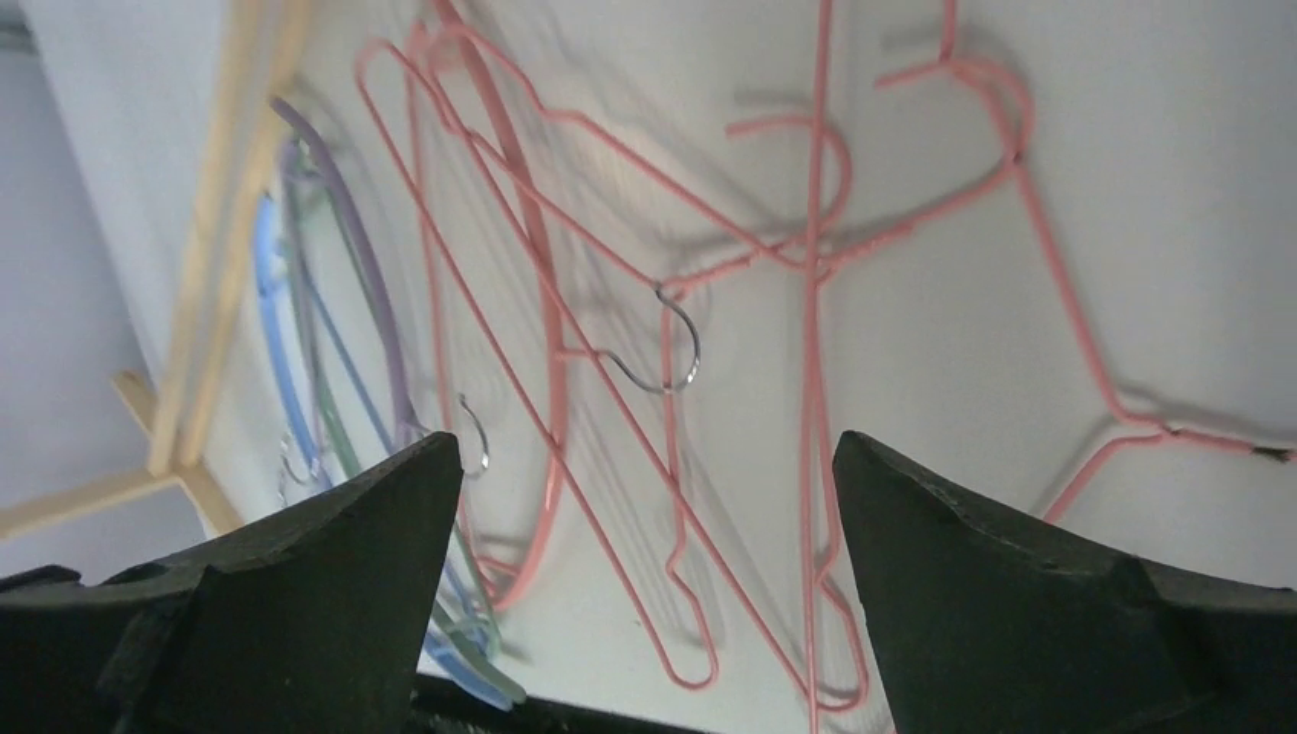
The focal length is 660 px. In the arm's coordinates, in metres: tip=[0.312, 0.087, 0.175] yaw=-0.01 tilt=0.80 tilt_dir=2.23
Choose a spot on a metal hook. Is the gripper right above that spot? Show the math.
Metal hook: at (646, 386)
Spot straight below the gripper: (856, 311)
Offset right in the image ≈ -0.106 m
Offset up in the image ≈ -0.052 m
Image right, in the arm's axes = (cos(yaw), sin(yaw)) = (cos(-0.01), sin(-0.01)) = (1.000, -0.010)
Image up, in the arm's axes = (-sin(yaw), cos(yaw)) = (0.010, 1.000)
Move = offset right × image right + offset up × image up = -0.106 × (1.000, -0.010) + (-0.052) × (0.010, 1.000) = (-0.107, -0.051) m
Target = tip + move = (0.312, 0.087) + (-0.107, -0.051) = (0.205, 0.036) m
Distance to move = √((-0.107)² + (-0.051)²) = 0.119 m
Lined up (within 0.02 m)? 0.119 ≥ 0.02, so no
